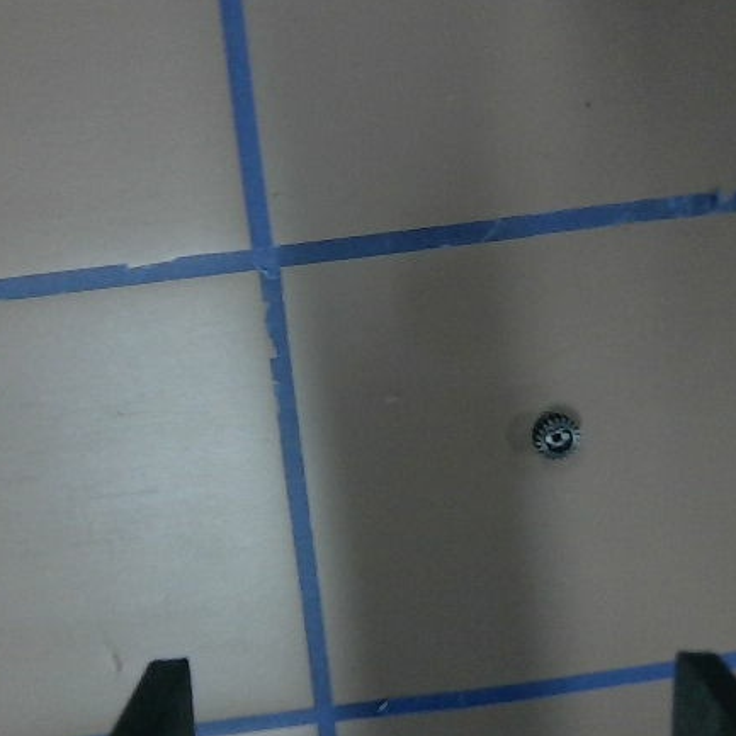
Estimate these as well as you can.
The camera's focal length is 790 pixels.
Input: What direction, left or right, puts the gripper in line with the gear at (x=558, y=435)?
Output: right
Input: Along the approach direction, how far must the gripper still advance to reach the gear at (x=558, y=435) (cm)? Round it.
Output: 23
